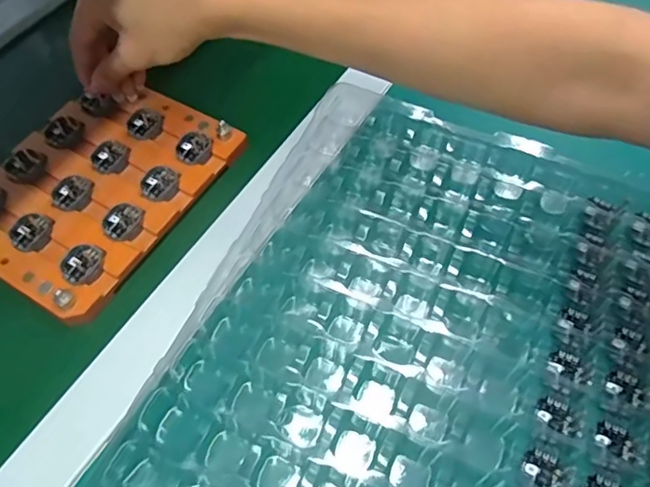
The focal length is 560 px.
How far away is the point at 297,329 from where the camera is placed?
1.178ft

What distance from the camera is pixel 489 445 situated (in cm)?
32.3

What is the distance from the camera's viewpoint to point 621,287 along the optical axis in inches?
14.50

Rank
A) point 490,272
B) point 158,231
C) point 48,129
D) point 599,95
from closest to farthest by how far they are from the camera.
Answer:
point 599,95
point 490,272
point 158,231
point 48,129

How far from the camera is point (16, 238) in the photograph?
15.06 inches

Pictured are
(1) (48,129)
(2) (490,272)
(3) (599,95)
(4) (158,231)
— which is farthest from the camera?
(1) (48,129)

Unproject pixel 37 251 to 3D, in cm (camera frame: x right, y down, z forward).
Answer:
(-19.9, 0.6, 38.5)

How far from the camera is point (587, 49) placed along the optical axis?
28.4cm

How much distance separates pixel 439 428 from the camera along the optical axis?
12.79 inches

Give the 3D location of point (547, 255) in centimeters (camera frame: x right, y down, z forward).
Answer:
(14.9, 0.8, 38.2)

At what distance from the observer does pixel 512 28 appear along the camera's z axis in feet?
0.973

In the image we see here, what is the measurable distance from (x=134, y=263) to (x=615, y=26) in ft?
1.041

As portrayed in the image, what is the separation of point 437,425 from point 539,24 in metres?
0.224

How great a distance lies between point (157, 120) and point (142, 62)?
2.64 inches

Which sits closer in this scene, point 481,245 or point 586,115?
point 586,115

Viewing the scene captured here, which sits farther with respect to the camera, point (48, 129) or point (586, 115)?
point (48, 129)

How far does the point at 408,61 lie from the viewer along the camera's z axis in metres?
0.328

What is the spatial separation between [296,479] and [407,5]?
27.0 centimetres

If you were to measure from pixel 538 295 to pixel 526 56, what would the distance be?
0.150 metres

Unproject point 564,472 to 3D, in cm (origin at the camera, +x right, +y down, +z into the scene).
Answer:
(12.9, 12.3, 31.0)

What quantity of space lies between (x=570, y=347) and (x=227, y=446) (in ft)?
0.694

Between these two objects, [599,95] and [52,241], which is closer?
[599,95]

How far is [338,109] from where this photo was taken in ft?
1.443
